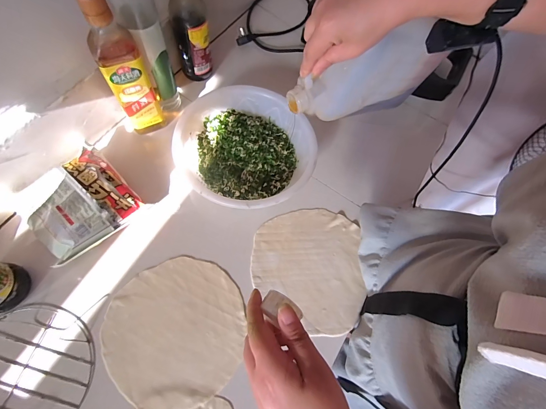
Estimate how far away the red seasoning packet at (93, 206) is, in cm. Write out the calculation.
Edges: (35, 236), (120, 175)
True size ≈ 17.1 cm
Apparent size = √((120 − 35)² + (236 − 175)²) = 105 px
Focal length ≈ 280 px
Depth = focal length × true size ÷ apparent size = 280 × 17.1 ÷ 105 = 45.6 cm
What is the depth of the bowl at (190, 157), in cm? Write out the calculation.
Edges: (171, 146), (317, 146)
True size ≈ 27.7 cm
Apparent size = 317 − 171 = 146 px
Depth = focal length × true size ÷ apparent size = 280 × 27.7 ÷ 146 = 53.1 cm
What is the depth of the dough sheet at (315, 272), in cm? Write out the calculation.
Edges: (311, 209), (312, 336)
True size ≈ 23.2 cm
Apparent size = √((312 − 311)² + (336 − 209)²) = 127 px
Depth = focal length × true size ÷ apparent size = 280 × 23.2 ÷ 127 = 51.1 cm
